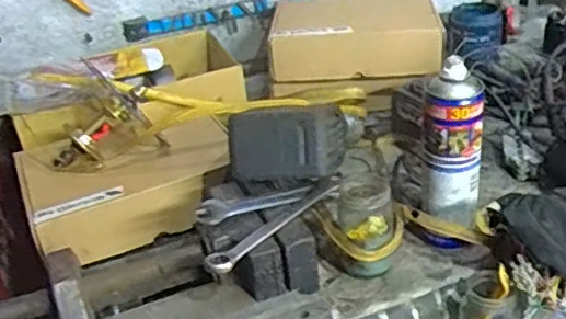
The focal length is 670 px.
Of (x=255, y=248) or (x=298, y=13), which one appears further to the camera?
(x=298, y=13)

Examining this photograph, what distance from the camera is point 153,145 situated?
2.979ft

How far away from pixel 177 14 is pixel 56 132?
1.078 feet

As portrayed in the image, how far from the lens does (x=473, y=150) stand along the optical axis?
713 millimetres

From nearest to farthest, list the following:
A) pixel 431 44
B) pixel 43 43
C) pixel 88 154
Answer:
pixel 88 154 → pixel 431 44 → pixel 43 43

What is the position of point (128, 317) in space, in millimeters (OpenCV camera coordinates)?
(-151, 156, 674)

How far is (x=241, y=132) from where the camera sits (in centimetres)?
72.0

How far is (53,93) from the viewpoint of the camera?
0.96 meters

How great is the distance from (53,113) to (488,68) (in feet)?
2.04

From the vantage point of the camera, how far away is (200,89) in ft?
3.33

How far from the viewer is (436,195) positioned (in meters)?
0.74

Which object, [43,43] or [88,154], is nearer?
[88,154]

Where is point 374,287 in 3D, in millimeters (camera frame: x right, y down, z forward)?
(103, 142, 732)

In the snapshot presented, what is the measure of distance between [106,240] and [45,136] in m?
0.21

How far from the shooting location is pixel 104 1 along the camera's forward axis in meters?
1.13

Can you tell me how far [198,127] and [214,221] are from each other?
27.8 centimetres

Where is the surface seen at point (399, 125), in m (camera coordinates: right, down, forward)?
(0.173, -0.051, 0.980)

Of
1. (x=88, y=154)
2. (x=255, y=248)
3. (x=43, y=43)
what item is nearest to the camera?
(x=255, y=248)

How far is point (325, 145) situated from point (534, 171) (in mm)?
335

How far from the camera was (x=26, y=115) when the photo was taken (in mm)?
935

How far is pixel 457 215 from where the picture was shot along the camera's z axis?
744 millimetres

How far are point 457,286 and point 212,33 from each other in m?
0.69

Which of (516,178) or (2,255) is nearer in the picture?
(516,178)
